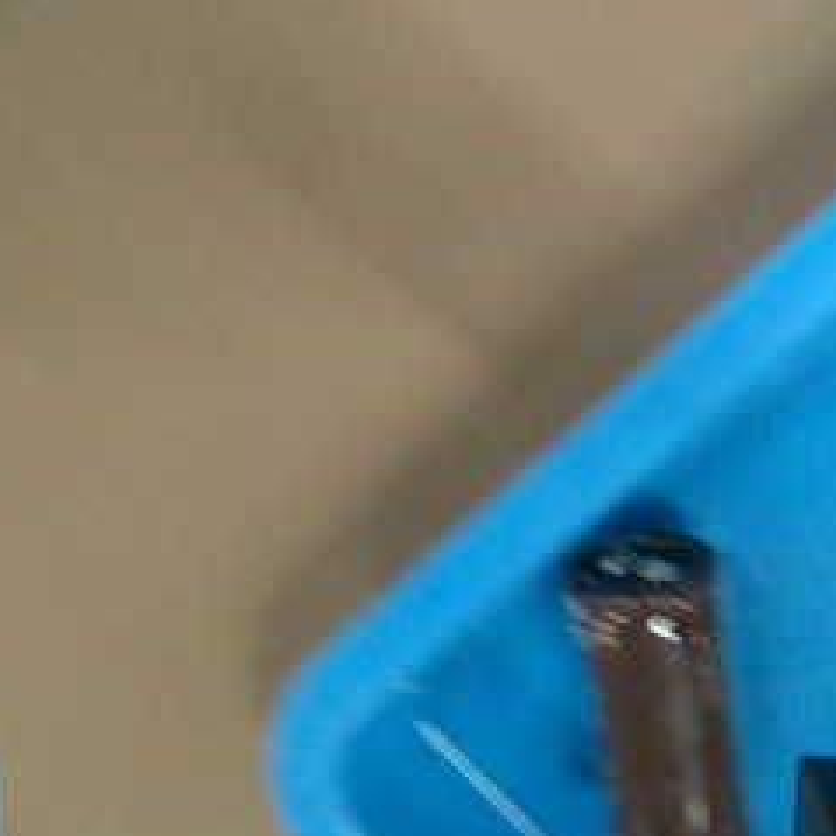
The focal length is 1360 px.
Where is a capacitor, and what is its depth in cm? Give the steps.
Location: (652, 708)
Edge pixels: (599, 715), (728, 699)
Size in pixels = sqrt((728 - 599)**2 + (715 - 699)**2) = 130 px
True size ~ 2.4 cm
Depth = focal length * true size / size in pixels = 1360 * 2.4 / 130 = 25.1 cm
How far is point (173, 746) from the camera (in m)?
0.304
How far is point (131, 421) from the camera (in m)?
0.285
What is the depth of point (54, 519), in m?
0.294
